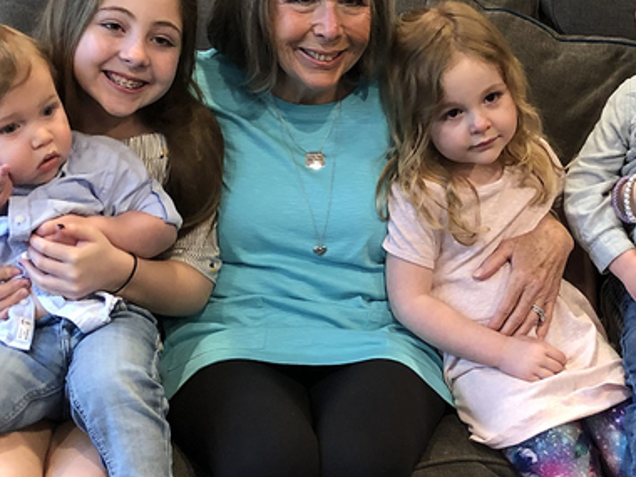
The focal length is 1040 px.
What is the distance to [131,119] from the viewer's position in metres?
1.63

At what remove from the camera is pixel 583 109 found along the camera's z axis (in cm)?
192

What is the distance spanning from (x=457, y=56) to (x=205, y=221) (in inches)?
18.5

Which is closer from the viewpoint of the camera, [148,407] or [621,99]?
[148,407]

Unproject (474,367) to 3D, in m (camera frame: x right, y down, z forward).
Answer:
(0.24, 0.20, 1.59)

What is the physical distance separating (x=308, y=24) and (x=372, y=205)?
0.30 metres

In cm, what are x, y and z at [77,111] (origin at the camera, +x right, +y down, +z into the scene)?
(-37, -19, 160)

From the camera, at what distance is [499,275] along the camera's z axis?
5.42ft

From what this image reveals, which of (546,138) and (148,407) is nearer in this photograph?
(148,407)

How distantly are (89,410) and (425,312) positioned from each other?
0.52 metres

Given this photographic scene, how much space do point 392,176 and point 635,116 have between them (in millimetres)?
430

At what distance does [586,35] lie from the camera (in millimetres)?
1987

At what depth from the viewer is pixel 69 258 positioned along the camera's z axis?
145 centimetres

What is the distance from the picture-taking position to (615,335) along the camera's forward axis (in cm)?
173

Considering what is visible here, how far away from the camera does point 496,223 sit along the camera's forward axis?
5.45ft

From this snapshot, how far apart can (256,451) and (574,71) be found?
980 mm

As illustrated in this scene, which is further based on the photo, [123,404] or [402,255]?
[402,255]

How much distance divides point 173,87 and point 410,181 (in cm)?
40

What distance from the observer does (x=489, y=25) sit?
5.49 ft

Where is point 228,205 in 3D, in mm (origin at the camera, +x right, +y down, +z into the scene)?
(-142, -53, 1665)

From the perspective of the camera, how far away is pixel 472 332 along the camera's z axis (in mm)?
1575
